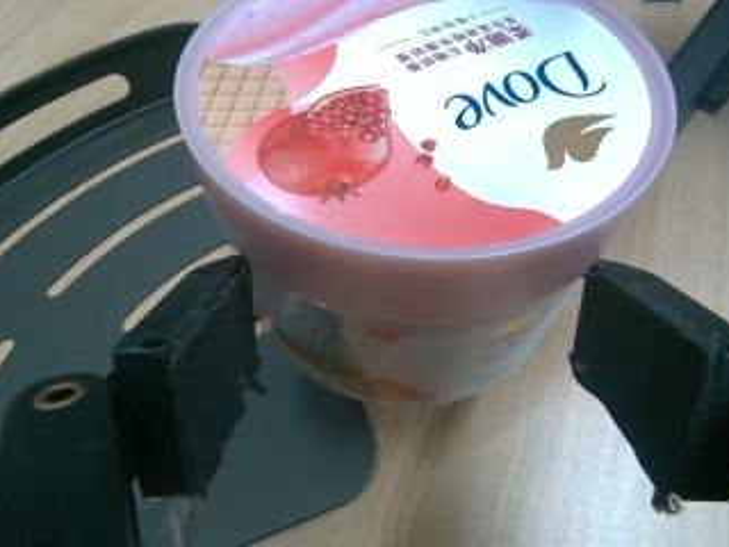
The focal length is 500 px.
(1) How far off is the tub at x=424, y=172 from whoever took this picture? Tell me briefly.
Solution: The tub at x=424, y=172 appears at a camera distance of 7.6 cm.
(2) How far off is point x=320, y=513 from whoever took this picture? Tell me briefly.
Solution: Point x=320, y=513 appears at a camera distance of 15.0 cm.
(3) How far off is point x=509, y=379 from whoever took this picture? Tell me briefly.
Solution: Point x=509, y=379 appears at a camera distance of 17.0 cm.
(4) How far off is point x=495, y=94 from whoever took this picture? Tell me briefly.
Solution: Point x=495, y=94 appears at a camera distance of 8.3 cm.
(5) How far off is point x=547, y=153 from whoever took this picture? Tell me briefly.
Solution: Point x=547, y=153 appears at a camera distance of 7.7 cm.
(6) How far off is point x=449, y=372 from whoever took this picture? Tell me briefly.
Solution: Point x=449, y=372 appears at a camera distance of 9.7 cm.
